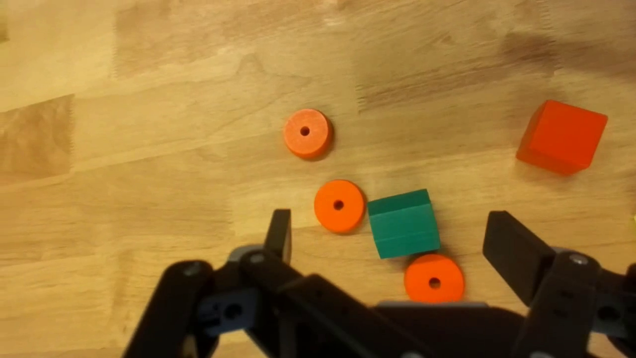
For my depth test, please say which of the orange disc seen at column 339, row 202 and the green block seen at column 403, row 222 is the farther object. -> The orange disc lies farther out.
For a two-finger grasp, how wide is the green block seen at column 403, row 222 (metres)? -> Maybe 0.037 meters.
how far away is the orange block seen at column 562, row 137 from the camera in this shot
Report lengths in metres. -> Somewhere near 0.208 meters.
